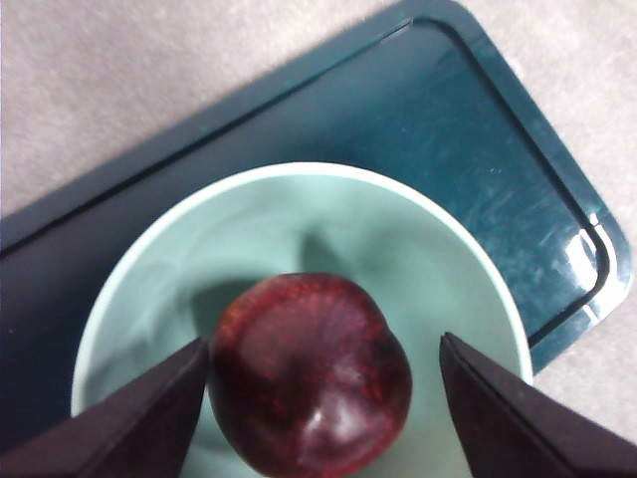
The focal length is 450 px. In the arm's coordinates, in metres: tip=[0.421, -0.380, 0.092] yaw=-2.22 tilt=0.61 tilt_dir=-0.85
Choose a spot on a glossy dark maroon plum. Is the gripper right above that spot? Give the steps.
Glossy dark maroon plum: pixel (311, 372)
Spot straight below the gripper: (329, 348)
Error right in the picture: about -0.007 m
Error up in the picture: about -0.005 m
Picture right, in the arm's axes = (cos(yaw), sin(yaw)) = (cos(-2.22), sin(-2.22)) = (-0.605, -0.797)
Picture up, in the arm's axes = (-sin(yaw), cos(yaw)) = (0.797, -0.605)
Move = error right * picture right + error up * picture up = -0.007 * (-0.605, -0.797) + (-0.005) * (0.797, -0.605) = (0.000, 0.009) m
New position = tip + move = (0.421, -0.380) + (0.000, 0.009) = (0.421, -0.371) m
Distance to move = sqrt(0.000^2 + 0.009^2) = 0.009 m
Lined up (within 0.02 m)? 0.009 < 0.02, so yes
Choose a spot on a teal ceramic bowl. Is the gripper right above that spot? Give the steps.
Teal ceramic bowl: pixel (150, 263)
Spot straight below the gripper: (329, 348)
Error right in the picture: about -0.049 m
Error up in the picture: about 0.023 m
Picture right, in the arm's axes = (cos(yaw), sin(yaw)) = (cos(-2.22), sin(-2.22)) = (-0.605, -0.797)
Picture up, in the arm's axes = (-sin(yaw), cos(yaw)) = (0.797, -0.605)
Move = error right * picture right + error up * picture up = -0.049 * (-0.605, -0.797) + 0.023 * (0.797, -0.605) = (0.048, 0.025) m
New position = tip + move = (0.421, -0.380) + (0.048, 0.025) = (0.469, -0.355) m
Distance to move = sqrt(0.048^2 + 0.025^2) = 0.054 m
Lined up (within 0.02 m)? 0.054 >= 0.02, so no
